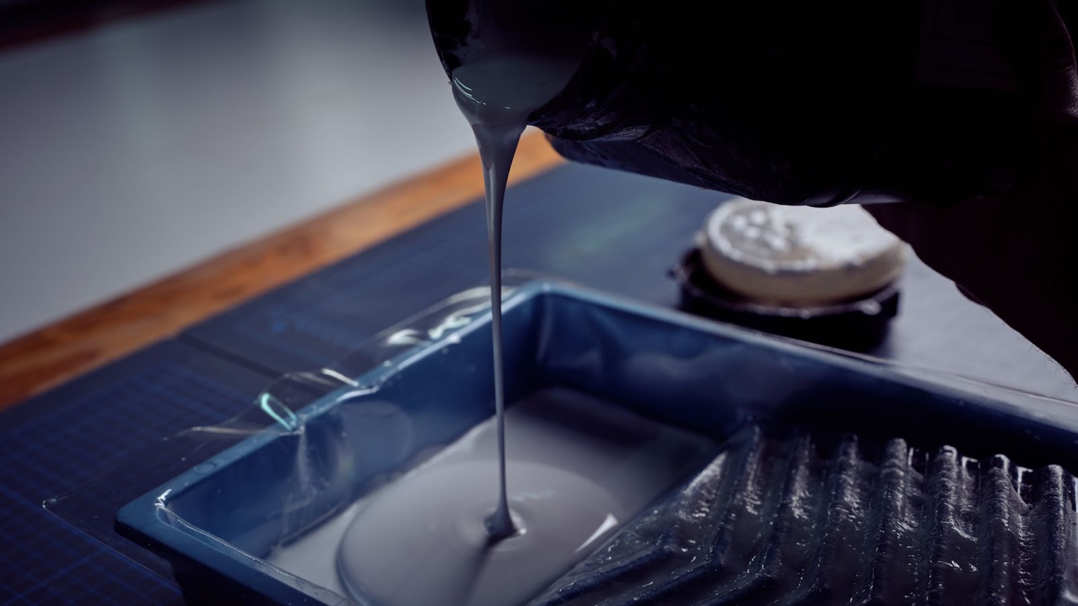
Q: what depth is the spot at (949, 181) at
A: I'd say 61.1 cm.
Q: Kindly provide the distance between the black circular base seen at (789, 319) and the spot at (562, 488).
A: 15.9 cm or so.
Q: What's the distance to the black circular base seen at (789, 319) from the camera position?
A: Its depth is about 79.2 cm.
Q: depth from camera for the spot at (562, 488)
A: That's 71.0 cm.
